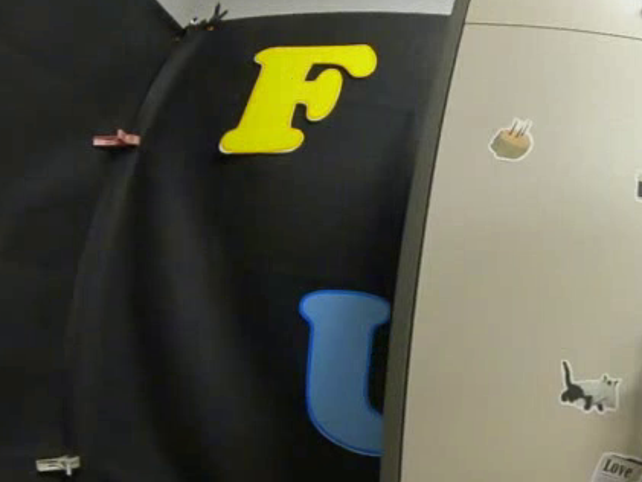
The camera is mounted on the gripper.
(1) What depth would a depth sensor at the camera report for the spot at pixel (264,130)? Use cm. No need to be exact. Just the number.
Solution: 98
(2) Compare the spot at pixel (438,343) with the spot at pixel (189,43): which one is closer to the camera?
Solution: spot at pixel (438,343)
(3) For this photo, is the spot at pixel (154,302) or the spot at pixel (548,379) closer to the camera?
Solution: spot at pixel (548,379)
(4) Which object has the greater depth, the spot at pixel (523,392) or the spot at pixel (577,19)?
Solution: spot at pixel (577,19)
